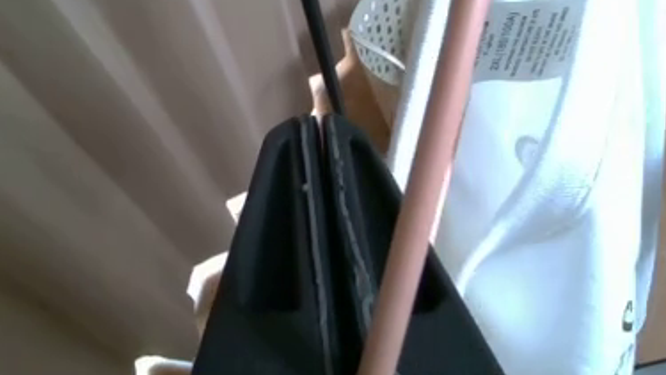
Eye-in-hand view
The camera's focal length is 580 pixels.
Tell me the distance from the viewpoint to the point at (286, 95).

The distance between the lens and the point at (286, 95) is 129.7 cm.

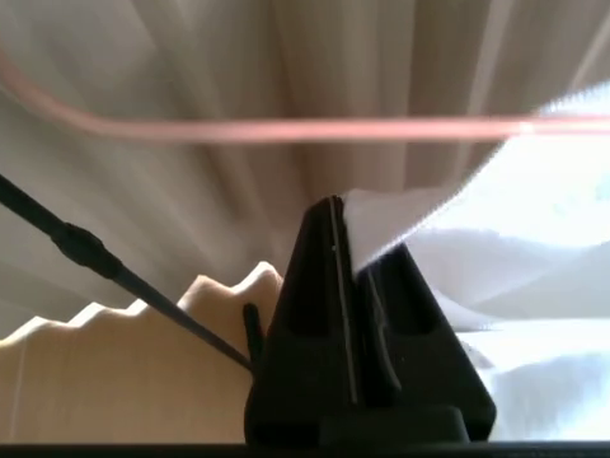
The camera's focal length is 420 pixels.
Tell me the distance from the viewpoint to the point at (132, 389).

The distance between the lens and the point at (132, 389) is 122.3 cm.

